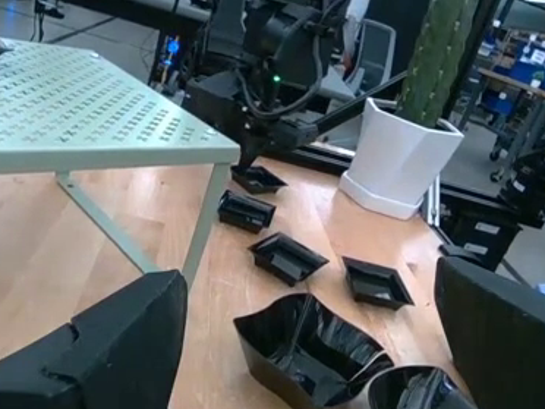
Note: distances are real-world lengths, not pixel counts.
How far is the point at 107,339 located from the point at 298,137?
49.8 cm

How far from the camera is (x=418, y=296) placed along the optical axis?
507 millimetres

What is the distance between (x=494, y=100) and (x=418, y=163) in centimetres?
346.4

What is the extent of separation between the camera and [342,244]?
56.6 centimetres

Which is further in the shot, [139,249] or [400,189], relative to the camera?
[400,189]

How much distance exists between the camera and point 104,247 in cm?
41.5

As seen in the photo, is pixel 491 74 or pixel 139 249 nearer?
pixel 139 249

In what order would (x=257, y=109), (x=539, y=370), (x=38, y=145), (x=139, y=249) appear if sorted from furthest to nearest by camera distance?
(x=257, y=109)
(x=139, y=249)
(x=38, y=145)
(x=539, y=370)

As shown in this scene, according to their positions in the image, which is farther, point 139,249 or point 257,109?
point 257,109

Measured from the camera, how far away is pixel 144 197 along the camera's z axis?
52.1cm

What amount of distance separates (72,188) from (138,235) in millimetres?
98

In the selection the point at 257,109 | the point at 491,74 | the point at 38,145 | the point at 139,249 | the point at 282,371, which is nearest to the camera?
the point at 38,145

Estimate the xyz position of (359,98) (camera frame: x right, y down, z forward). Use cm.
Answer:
(14.2, -17.3, 77.4)

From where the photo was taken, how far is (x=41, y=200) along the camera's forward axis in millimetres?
451

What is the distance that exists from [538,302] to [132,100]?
0.317 metres

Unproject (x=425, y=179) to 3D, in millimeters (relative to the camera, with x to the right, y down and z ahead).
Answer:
(220, -36, 687)

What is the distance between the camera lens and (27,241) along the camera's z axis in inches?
15.28

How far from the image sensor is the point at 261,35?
1.629ft

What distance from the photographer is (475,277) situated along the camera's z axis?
0.302 feet

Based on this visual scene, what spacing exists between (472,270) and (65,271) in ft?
1.122

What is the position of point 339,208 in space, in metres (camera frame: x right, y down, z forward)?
(0.093, 0.006, 0.667)

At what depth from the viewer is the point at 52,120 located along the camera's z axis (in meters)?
0.264

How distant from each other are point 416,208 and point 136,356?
2.267 feet
